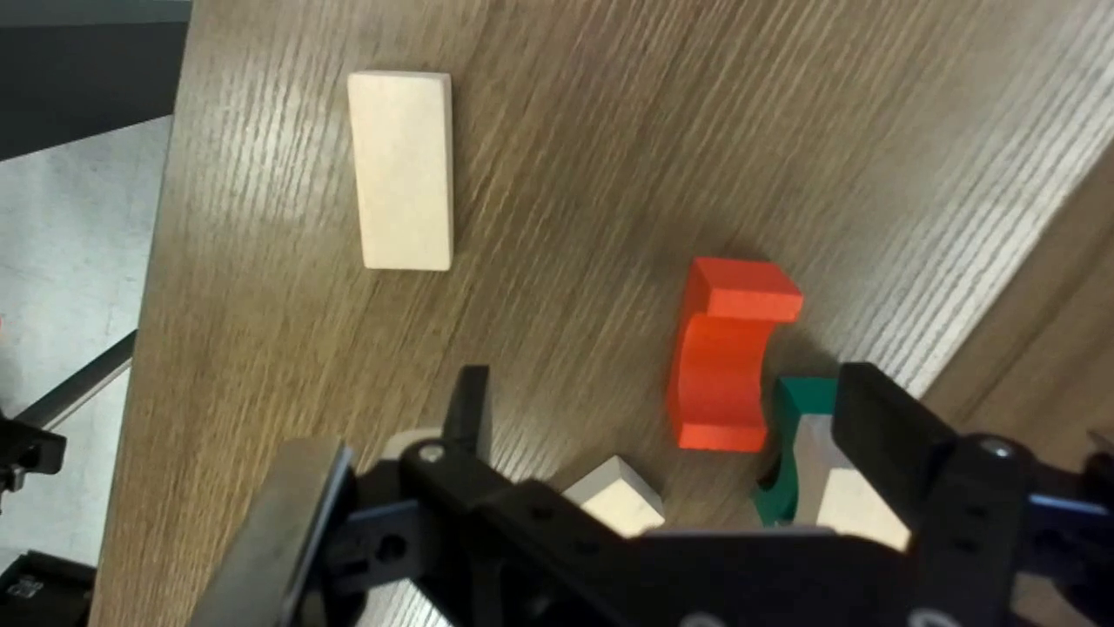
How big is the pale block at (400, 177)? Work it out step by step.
Real size ~ 6.0 cm
Opposite edges: (399, 72), (402, 269)
Size in pixels = sqrt((402 - 399)**2 + (269 - 72)**2) = 197 px
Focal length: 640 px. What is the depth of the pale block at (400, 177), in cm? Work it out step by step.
Depth = focal length * real size / size in pixels = 640 * 6.0 / 197 = 19.5 cm
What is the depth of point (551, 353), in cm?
23.7
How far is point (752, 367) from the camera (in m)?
0.227
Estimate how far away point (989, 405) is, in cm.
24.9
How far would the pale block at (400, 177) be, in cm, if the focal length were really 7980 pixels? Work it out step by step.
Depth = focal length * real size / size in pixels = 7980 * 6.0 / 197 = 243.0 cm
